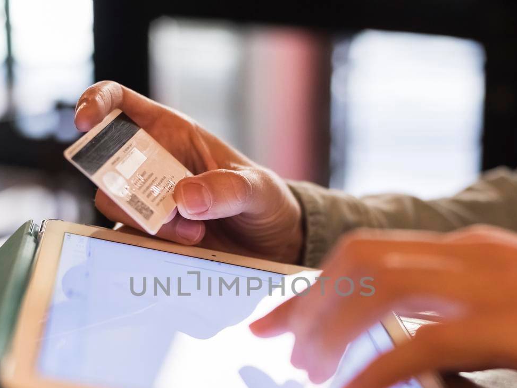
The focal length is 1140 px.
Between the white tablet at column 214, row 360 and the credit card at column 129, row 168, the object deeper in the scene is the credit card.
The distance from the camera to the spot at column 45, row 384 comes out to 589 mm.
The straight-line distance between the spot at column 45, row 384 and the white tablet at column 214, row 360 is 106 mm.
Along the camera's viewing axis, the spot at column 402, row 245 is 636 mm out.
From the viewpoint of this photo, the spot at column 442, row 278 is 618 mm away.
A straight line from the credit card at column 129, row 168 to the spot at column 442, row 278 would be 239 mm long.
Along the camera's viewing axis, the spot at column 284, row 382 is 644 mm out.
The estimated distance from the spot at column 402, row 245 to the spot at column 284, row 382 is 101 mm.
